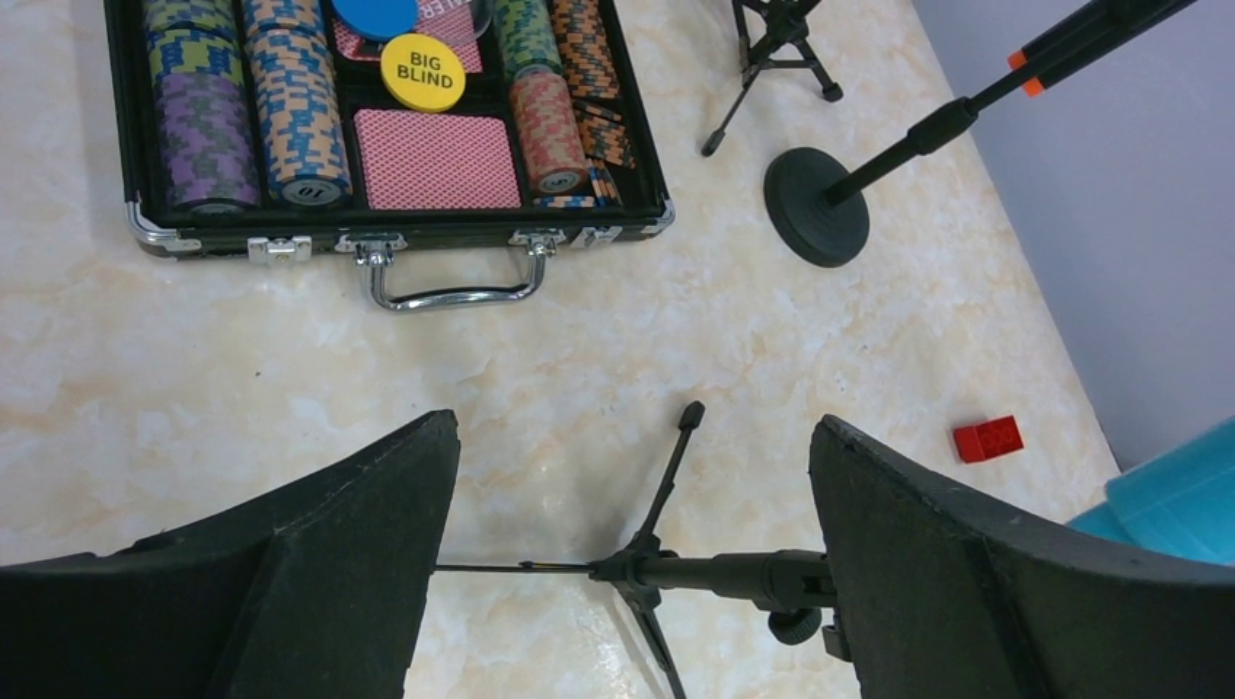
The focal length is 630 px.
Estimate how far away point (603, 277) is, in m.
0.43
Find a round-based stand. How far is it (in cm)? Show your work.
Location: (820, 229)
Opposite edges: (783, 153), (848, 260)
Size in the image = √((848 - 783)² + (260 - 153)²) = 125 px
Physical size ≈ 10.7 cm
Depth = focal length · physical size / size in the image = 630 · 10.7 / 125 = 53.9 cm
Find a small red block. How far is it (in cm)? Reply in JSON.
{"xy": [988, 440], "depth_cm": 54.7}
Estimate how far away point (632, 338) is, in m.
0.43
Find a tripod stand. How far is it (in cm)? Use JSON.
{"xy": [787, 32], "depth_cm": 50.5}
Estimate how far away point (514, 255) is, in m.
0.40
